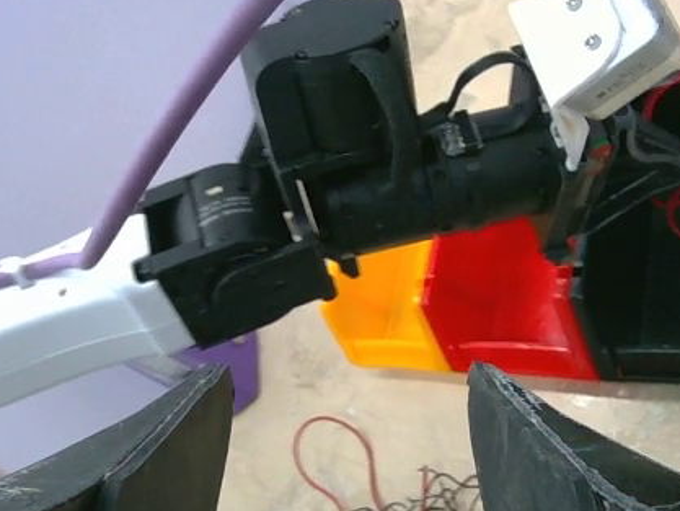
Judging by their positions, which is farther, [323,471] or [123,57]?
[123,57]

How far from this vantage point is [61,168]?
2.612 feet

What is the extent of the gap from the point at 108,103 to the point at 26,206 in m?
0.17

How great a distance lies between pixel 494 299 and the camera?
0.51 meters

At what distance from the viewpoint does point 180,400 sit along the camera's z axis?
11.5 centimetres

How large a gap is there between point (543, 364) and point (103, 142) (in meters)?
0.64

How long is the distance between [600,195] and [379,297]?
28.6 cm

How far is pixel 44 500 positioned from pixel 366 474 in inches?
20.52

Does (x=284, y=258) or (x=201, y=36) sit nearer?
(x=284, y=258)

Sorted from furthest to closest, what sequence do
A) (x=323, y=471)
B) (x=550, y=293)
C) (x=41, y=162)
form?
1. (x=41, y=162)
2. (x=323, y=471)
3. (x=550, y=293)

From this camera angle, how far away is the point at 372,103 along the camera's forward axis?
0.27 meters

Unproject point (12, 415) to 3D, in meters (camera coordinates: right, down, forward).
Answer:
(-0.381, 0.186, 0.737)

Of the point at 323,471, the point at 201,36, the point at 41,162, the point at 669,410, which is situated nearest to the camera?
the point at 669,410

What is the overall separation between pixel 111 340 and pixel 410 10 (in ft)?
1.95

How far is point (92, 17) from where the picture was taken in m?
0.84

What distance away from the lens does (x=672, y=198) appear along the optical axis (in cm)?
42.9

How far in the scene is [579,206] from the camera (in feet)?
1.03

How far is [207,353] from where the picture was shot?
0.71 meters

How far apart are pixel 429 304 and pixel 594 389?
0.13 m

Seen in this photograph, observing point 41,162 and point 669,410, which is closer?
point 669,410

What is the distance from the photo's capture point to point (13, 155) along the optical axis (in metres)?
0.76

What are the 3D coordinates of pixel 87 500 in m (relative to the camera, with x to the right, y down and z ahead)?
(-0.029, 0.028, 0.071)

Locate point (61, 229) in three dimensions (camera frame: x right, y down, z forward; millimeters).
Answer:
(-340, -31, 790)
